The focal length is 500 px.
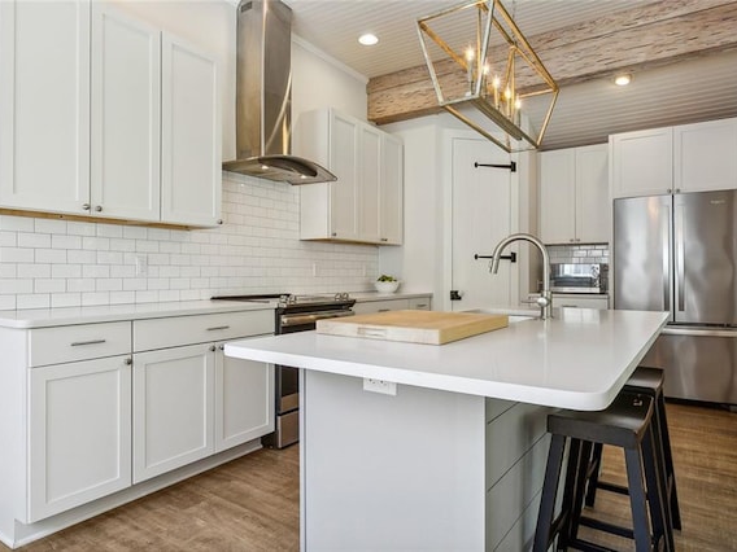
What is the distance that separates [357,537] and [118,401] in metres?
1.32

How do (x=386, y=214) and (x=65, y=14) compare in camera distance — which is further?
(x=386, y=214)

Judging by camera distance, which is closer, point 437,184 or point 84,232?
point 84,232

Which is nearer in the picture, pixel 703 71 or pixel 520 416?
pixel 520 416

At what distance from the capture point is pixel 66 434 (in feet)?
6.82

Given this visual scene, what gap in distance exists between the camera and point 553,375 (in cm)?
104

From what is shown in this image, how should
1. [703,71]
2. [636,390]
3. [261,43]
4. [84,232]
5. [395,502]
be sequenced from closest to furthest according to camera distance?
[395,502] → [636,390] → [84,232] → [261,43] → [703,71]

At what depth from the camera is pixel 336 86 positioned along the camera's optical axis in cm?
451

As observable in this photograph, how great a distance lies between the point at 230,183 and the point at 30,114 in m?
1.44

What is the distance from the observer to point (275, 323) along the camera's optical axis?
3.12m

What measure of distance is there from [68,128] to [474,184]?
3.55 meters

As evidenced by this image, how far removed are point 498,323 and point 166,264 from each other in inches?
83.7

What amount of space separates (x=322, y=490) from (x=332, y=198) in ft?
9.13

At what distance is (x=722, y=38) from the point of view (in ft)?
10.9

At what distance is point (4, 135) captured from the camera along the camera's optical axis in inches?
82.0

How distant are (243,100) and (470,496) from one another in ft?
9.73

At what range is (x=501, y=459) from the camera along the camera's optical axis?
143 centimetres

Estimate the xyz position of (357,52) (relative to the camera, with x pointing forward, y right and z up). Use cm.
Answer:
(429, -9, 192)

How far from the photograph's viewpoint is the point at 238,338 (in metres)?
2.87

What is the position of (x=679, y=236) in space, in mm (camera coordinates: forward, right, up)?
(4201, 2594, 331)

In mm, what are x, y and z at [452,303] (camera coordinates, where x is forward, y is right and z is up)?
(4836, 806, -268)

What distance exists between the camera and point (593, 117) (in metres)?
5.20

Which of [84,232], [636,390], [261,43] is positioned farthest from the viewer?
[261,43]
